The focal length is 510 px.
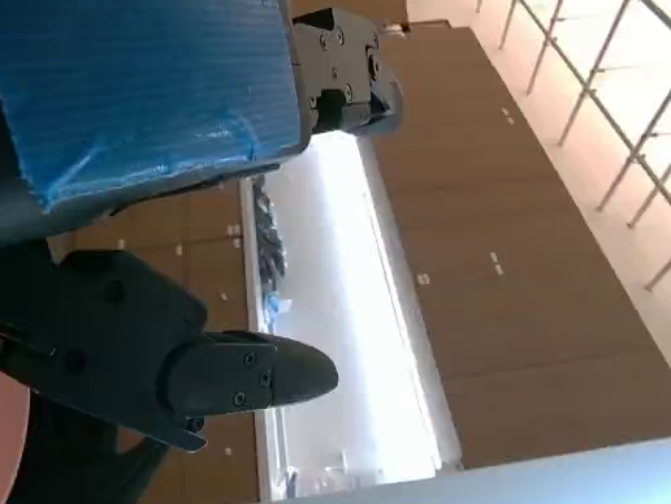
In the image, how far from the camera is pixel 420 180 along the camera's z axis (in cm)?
237.9

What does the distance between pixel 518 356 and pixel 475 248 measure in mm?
496

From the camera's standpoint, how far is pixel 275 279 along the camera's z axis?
2294mm

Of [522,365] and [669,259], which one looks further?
[669,259]

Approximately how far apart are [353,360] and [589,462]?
1041 millimetres

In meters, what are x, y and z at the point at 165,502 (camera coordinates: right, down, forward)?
(-0.527, 0.776, 1.528)

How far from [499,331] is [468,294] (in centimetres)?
18.7

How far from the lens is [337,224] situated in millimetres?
2494

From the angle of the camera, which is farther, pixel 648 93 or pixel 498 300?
pixel 648 93

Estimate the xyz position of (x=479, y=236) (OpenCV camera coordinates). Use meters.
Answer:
(0.606, -0.064, 2.186)

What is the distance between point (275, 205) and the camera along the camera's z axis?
2.564 metres

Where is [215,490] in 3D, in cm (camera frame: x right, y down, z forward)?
(-37.6, 74.4, 154.8)

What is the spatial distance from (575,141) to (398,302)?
172.7 cm

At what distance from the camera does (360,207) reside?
254.8cm

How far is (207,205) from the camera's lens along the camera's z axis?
2.215 meters

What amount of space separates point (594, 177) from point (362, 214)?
138.9cm

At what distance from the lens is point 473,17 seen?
12.667 feet

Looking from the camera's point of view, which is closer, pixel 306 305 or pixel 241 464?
pixel 241 464

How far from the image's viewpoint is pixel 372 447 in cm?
189.7

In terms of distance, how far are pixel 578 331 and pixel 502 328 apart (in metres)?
0.276

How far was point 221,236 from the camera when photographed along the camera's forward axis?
6.935 ft
